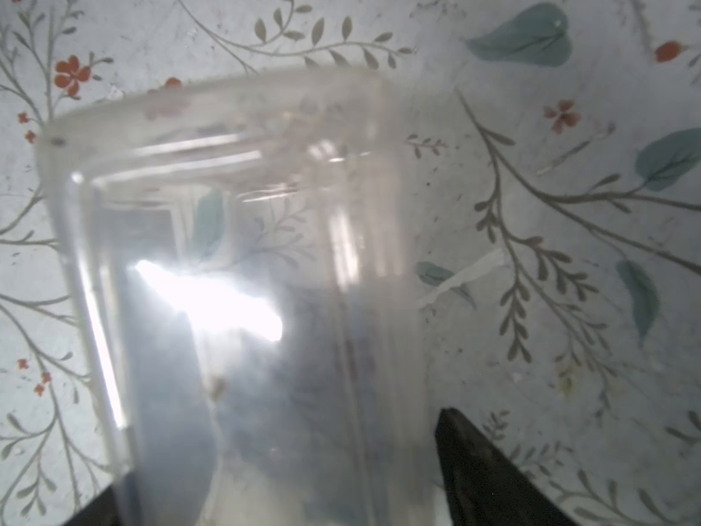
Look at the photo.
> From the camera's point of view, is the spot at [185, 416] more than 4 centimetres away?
Yes
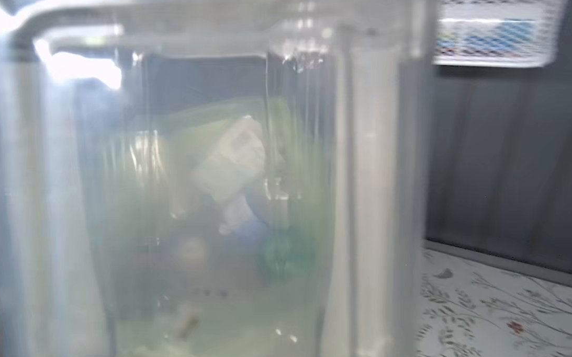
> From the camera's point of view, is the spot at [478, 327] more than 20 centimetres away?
Yes
